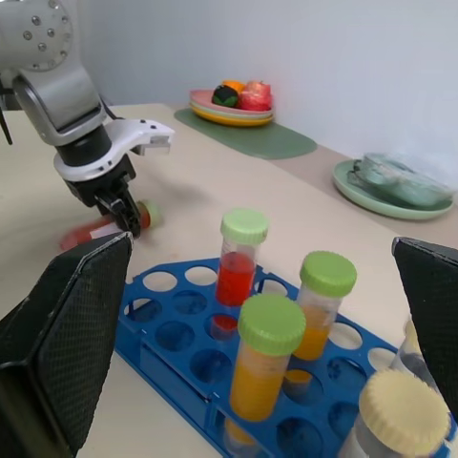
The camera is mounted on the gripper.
In this image, is the ribbed pale green cap at (271, 322) narrower than 2.3 in? True or false?
Answer:
true
